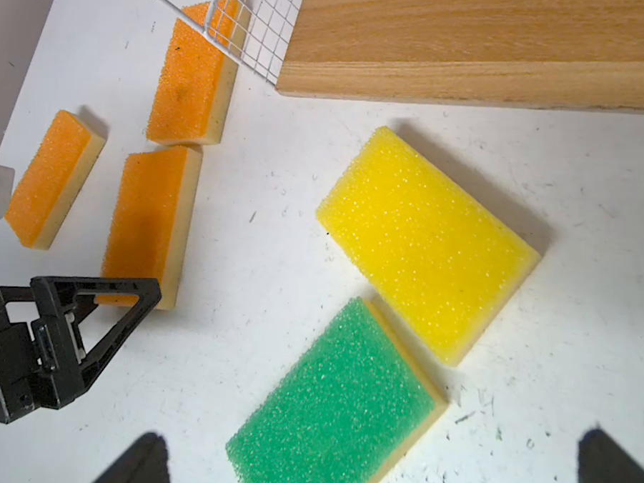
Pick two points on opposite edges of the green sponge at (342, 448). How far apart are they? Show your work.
Real span: about 7.2 cm
Endpoints: (276, 387), (379, 481)
Apparent span = sqrt((379 - 276)^2 + (481 - 387)^2) = 139 px
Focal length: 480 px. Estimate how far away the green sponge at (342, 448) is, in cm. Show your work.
Depth = focal length * real span / apparent span = 480 * 7.2 / 139 = 24.9 cm
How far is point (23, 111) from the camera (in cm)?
57.4
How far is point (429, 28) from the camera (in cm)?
29.7
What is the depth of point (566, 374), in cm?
22.2
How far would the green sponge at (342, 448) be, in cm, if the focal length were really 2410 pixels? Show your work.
Depth = focal length * real span / apparent span = 2410 * 7.2 / 139 = 124.8 cm
